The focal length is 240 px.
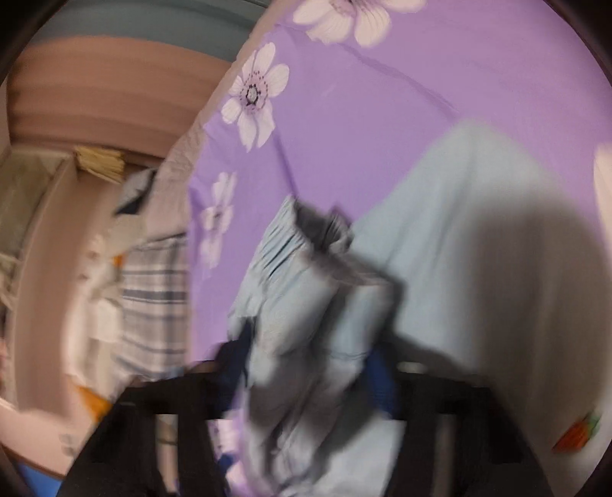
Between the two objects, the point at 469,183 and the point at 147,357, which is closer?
the point at 469,183

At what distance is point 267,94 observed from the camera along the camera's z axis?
1.144ft

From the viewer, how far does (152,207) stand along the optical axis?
80.1 centimetres

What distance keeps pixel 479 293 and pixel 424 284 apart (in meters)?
0.029

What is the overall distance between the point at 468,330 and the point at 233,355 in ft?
0.324

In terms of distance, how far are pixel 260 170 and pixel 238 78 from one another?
27.8cm

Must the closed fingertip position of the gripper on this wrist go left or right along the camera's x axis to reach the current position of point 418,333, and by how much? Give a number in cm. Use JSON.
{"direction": "right", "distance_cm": 5.3}

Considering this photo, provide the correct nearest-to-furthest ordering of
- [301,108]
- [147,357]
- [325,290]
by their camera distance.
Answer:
1. [325,290]
2. [301,108]
3. [147,357]

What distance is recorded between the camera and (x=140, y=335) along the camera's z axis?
64.2 cm

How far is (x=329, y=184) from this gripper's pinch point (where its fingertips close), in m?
0.123

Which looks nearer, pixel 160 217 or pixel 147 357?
pixel 147 357

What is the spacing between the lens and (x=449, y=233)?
98 millimetres

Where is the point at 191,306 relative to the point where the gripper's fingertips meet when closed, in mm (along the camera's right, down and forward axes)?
(-353, 99, 532)

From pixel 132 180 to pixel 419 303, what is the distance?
5.218ft

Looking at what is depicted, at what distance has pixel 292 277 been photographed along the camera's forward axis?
0.289 feet

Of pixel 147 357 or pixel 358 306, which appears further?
pixel 147 357

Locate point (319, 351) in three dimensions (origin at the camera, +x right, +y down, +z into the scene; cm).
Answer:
(0.6, 3.9, 9.7)

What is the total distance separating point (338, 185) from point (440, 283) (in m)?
0.118

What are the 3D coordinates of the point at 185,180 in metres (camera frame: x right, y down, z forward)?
(-0.483, -0.330, 0.823)

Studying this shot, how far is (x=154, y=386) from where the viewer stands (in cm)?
6.0

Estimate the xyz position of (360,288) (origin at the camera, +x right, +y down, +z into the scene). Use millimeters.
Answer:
(21, 10, 87)

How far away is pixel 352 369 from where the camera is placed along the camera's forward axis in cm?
9.2

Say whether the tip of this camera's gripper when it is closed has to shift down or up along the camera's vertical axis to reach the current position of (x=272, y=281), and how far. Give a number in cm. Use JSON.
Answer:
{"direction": "up", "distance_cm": 2.8}

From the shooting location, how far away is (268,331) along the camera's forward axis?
0.087m

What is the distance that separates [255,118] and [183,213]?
0.501 m

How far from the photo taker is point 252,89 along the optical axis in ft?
1.208

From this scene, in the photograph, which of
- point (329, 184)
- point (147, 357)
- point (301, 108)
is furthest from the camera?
point (147, 357)
